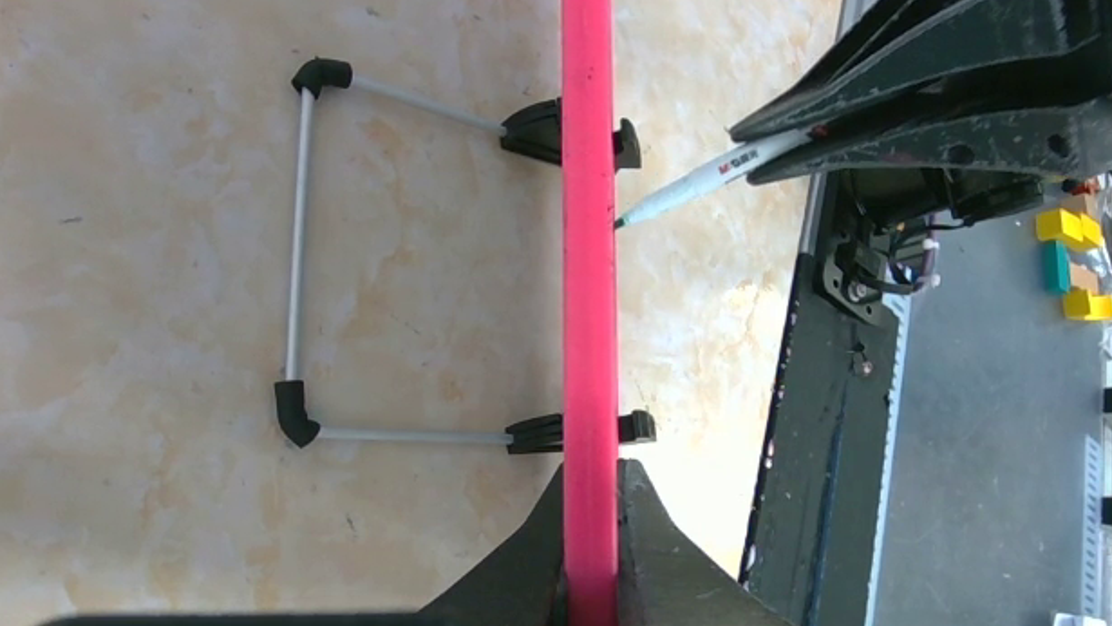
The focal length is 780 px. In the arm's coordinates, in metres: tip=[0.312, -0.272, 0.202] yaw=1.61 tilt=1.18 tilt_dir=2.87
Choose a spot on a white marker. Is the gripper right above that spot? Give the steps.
White marker: pixel (742, 160)
Going straight down, the gripper lands at: (304, 511)
Error right in the image ≈ 0.110 m
Error up in the image ≈ 0.126 m
Image right, in the arm's axes = (cos(yaw), sin(yaw)) = (cos(1.61), sin(1.61)) = (-0.039, 0.999)
Image up, in the arm's axes = (-sin(yaw), cos(yaw)) = (-0.999, -0.039)
Move = error right × image right + error up × image up = 0.110 × (-0.039, 0.999) + 0.126 × (-0.999, -0.039) = (-0.130, 0.105) m
Target = tip + move = (0.312, -0.272) + (-0.130, 0.105) = (0.182, -0.167) m
Distance to move = √((-0.130)² + 0.105²) = 0.167 m
Lined up (within 0.02 m)? 0.167 ≥ 0.02, so no
